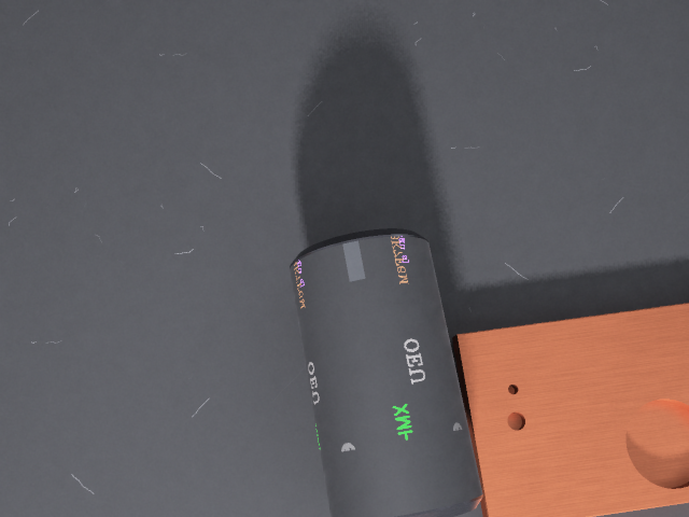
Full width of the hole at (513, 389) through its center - 0.5 centimetres
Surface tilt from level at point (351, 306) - 17 deg
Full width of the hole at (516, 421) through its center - 0.8 centimetres
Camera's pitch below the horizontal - 76 deg
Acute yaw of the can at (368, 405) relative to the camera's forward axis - 12 deg
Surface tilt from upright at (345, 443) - 49 deg
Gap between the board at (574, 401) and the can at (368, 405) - 1.0 centimetres
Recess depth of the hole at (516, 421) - 0.7 centimetres
